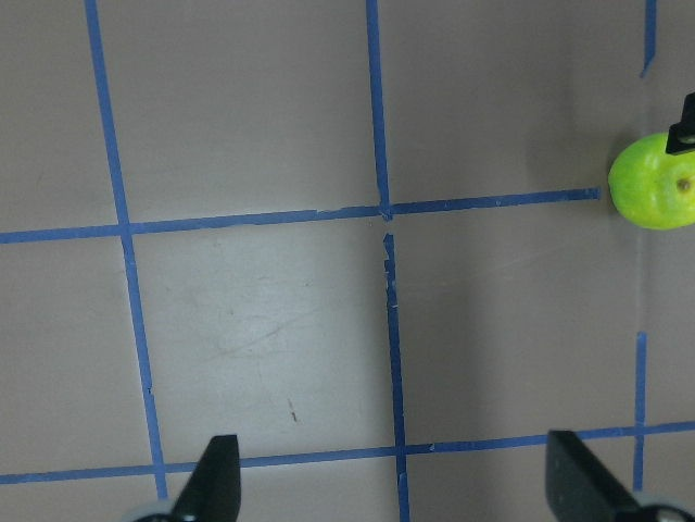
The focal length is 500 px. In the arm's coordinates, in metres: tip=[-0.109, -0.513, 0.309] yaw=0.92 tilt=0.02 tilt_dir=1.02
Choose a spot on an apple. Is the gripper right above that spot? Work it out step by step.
Apple: at (649, 182)
Where the gripper would land: (358, 287)
Offset right in the picture ≈ 0.232 m
Offset up in the picture ≈ 0.090 m
Picture right, in the arm's axes = (cos(yaw), sin(yaw)) = (cos(0.92), sin(0.92)) = (0.606, 0.796)
Picture up, in the arm's axes = (-sin(yaw), cos(yaw)) = (-0.796, 0.606)
Move = offset right * picture right + offset up * picture up = 0.232 * (0.606, 0.796) + 0.090 * (-0.796, 0.606) = (0.069, 0.239) m
Target = tip + move = (-0.109, -0.513) + (0.069, 0.239) = (-0.040, -0.274) m
Length of the move = sqrt(0.069^2 + 0.239^2) = 0.249 m
Lined up (within 0.02 m)? 0.249 >= 0.02, so no
